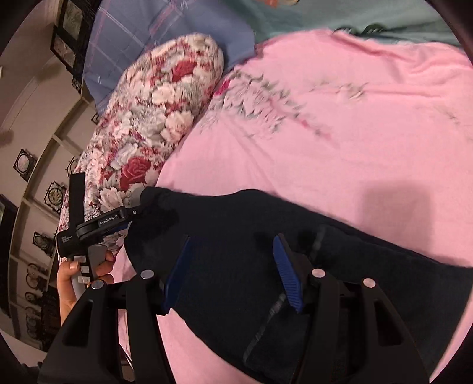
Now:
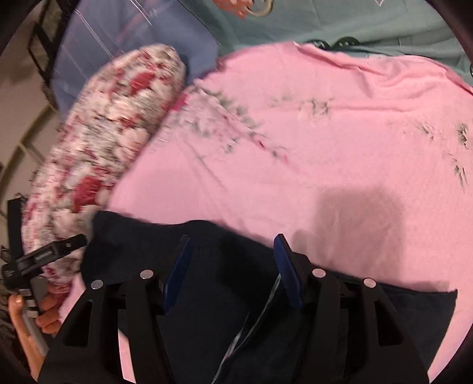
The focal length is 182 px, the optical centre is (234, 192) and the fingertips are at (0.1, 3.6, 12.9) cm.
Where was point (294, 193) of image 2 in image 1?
[335, 166]
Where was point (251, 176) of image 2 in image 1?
[297, 151]
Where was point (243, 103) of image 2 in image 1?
[285, 87]
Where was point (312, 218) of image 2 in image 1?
[351, 189]
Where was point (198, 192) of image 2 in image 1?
[247, 166]
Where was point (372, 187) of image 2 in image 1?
[403, 164]
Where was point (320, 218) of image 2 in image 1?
[358, 189]
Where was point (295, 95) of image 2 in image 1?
[333, 80]
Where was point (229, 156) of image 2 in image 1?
[276, 134]
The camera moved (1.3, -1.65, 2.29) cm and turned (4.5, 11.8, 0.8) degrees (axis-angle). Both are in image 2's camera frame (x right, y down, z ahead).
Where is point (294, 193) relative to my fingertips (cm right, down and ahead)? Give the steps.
Same point in image 1: (335, 166)
Lens distortion: too large to triangulate
Depth by eye ≈ 18.3 cm
Right of the camera ≈ 6.3 cm
Down from the camera ≈ 0.1 cm
Offset = (right, down, depth) - fingertips = (6.3, 0.1, 18.3) - (0.1, 3.6, 12.9) = (6.2, -3.5, 5.4) cm
Between the fingers? no
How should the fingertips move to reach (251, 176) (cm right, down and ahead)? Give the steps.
Same point in image 1: (297, 151)
Lens distortion: small
With the camera's turn undone = (297, 151) rotated by (-4.5, -11.8, -0.8) degrees = (256, 167)
Disparity in y = 167 - 176 = -9 px, too small to triangulate
Depth by eye ≈ 21.5 cm
Right of the camera = (x - centre x) * depth / focal length = (251 - 234) * 21.5 / 182 = 2.0 cm
Down from the camera = (y - centre y) * depth / focal length = (176 - 192) * 21.5 / 182 = -1.9 cm
Offset = (right, down, depth) - fingertips = (2.0, -1.9, 21.5) - (0.1, 3.6, 12.9) = (1.9, -5.5, 8.6) cm
Between the fingers? no
